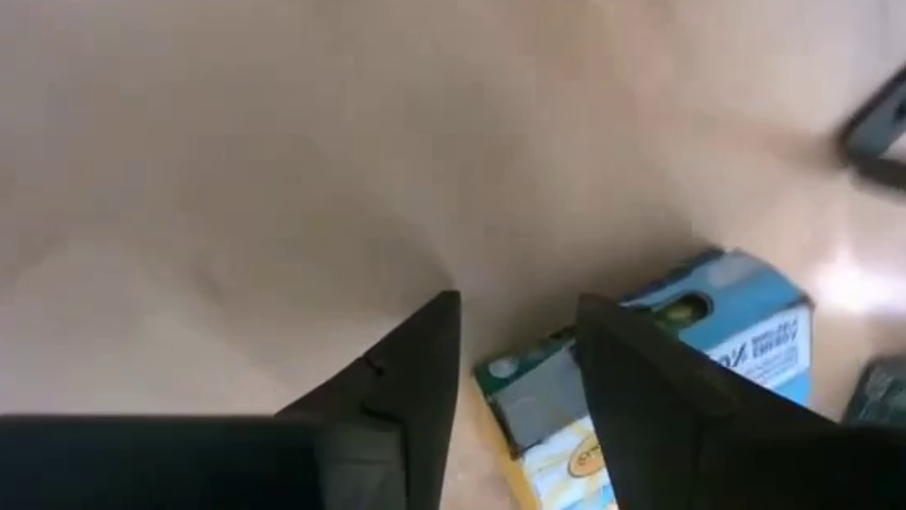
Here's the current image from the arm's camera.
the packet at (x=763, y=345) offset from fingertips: 5.0 centimeters to the right, 0.8 centimeters down and 0.1 centimeters back.
